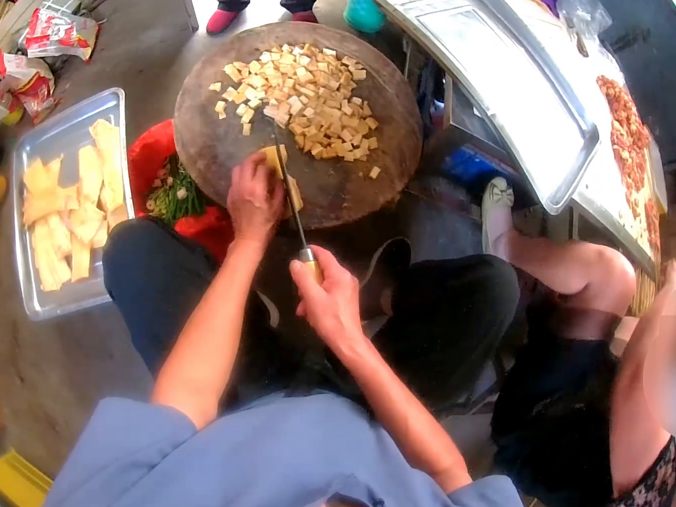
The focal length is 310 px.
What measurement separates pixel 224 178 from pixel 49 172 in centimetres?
40.3

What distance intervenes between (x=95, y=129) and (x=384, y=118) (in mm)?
586

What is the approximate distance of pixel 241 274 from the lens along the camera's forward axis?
39.6 centimetres

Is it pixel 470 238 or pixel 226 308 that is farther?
pixel 470 238

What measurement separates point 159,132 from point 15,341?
90.8 centimetres

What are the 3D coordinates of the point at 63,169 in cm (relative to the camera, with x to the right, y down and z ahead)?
(-55.2, -18.6, 42.4)

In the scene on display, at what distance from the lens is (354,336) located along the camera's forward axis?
34.8 centimetres

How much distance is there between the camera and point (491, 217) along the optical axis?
752 mm

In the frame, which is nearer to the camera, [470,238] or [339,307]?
[339,307]

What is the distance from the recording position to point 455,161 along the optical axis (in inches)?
32.99

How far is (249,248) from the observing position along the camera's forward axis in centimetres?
41.3

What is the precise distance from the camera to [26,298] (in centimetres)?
37.5

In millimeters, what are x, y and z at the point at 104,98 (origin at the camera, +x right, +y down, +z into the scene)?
(-485, -352, 459)

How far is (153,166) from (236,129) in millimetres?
260

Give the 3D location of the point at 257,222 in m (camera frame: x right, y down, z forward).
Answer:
(-0.112, -0.045, 0.423)

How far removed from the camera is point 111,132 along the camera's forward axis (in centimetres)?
45.5

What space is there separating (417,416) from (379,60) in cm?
64.6

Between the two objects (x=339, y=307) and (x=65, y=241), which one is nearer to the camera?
(x=339, y=307)

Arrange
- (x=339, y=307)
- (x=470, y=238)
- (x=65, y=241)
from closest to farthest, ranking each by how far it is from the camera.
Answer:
(x=339, y=307)
(x=65, y=241)
(x=470, y=238)

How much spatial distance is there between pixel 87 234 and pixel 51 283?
0.469 feet

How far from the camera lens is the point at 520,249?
27.12 inches

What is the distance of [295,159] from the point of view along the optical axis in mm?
516

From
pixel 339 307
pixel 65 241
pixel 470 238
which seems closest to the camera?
pixel 339 307
